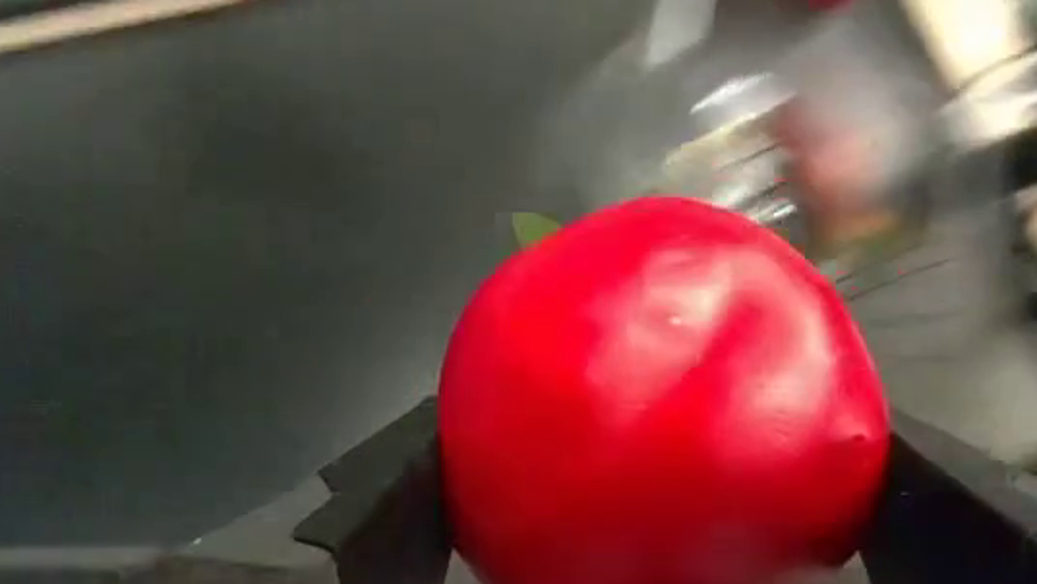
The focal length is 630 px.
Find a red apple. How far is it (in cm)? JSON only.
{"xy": [662, 420], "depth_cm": 7.1}
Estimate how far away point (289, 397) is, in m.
0.299
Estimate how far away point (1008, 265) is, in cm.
59.2
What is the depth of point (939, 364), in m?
0.519
